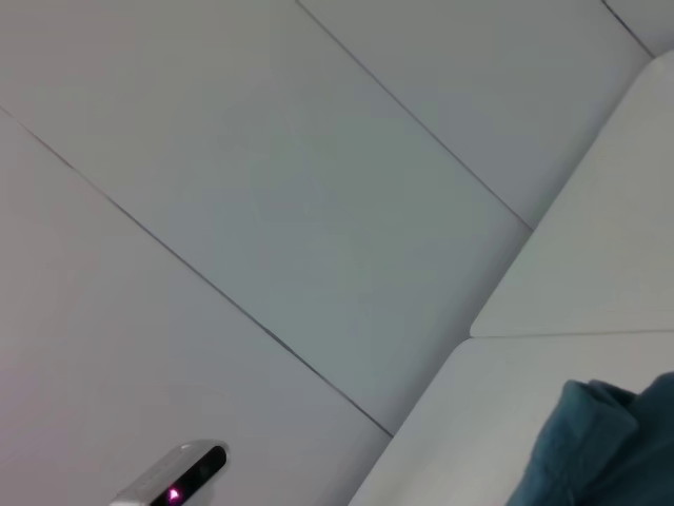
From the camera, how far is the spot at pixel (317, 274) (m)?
about 0.909 m
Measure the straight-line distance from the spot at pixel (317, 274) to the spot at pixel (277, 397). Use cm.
about 17.9 cm
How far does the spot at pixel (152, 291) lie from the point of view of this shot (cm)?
about 84.0 cm
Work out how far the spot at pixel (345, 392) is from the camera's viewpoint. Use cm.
about 90.7 cm
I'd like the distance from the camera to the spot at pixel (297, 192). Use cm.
about 90.5 cm
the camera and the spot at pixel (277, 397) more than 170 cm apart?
no
